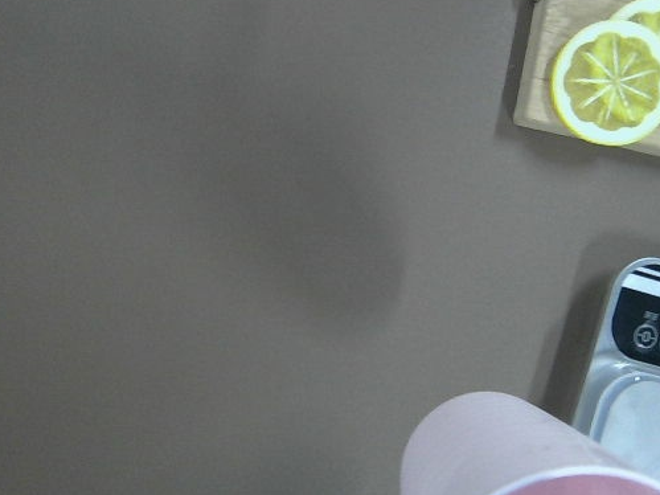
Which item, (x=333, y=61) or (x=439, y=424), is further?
(x=333, y=61)

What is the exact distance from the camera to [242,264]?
0.300m

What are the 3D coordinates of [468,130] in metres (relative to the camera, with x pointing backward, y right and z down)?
(-0.304, 0.069, -0.058)

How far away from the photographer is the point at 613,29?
0.914 feet

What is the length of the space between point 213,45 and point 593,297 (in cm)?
22.6

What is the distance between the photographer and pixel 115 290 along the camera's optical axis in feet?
0.973

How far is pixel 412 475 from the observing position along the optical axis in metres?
0.188

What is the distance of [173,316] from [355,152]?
118 mm

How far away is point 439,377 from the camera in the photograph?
308 mm

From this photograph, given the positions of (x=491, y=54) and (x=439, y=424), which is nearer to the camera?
(x=439, y=424)

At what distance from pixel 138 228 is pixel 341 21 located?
0.138 meters

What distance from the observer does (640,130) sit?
0.930ft

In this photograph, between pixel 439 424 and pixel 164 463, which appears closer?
pixel 439 424

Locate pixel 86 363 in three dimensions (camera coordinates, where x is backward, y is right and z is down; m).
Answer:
(-0.297, -0.115, 0.055)

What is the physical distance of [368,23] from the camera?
29.9cm

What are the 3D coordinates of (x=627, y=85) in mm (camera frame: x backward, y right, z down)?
(-282, 139, -76)

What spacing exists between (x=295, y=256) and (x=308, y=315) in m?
0.030

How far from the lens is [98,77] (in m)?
0.292

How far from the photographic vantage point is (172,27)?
11.55 inches

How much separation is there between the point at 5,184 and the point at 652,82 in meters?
0.304

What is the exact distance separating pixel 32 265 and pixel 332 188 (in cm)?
14.4
